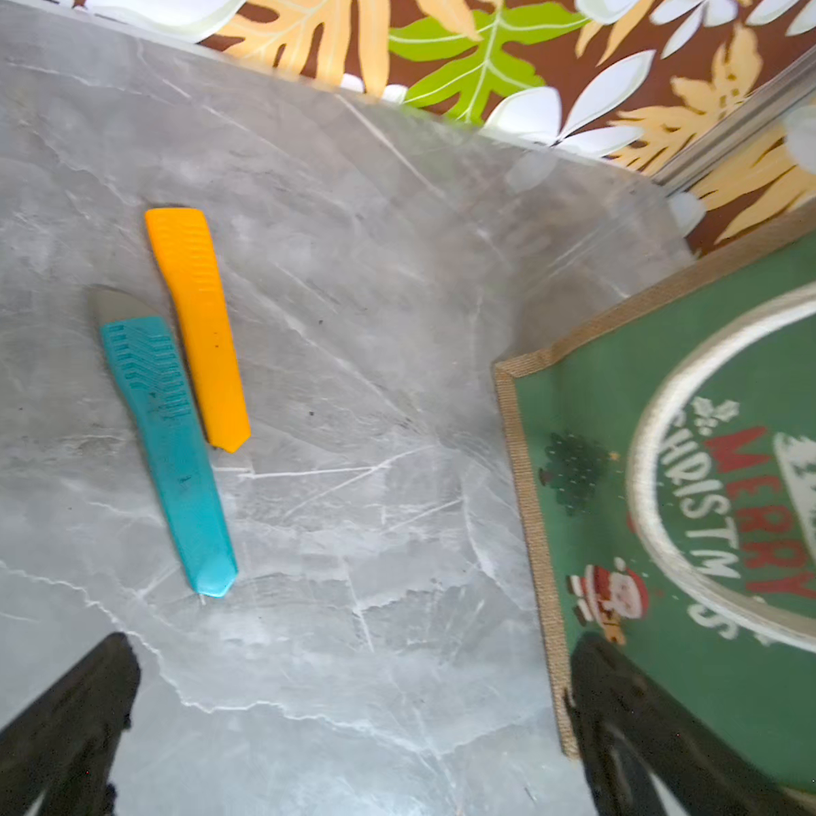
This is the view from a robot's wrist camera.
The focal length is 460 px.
1. The length of the ribbed teal plastic art knife @ (147, 372) is what?
0.16 metres
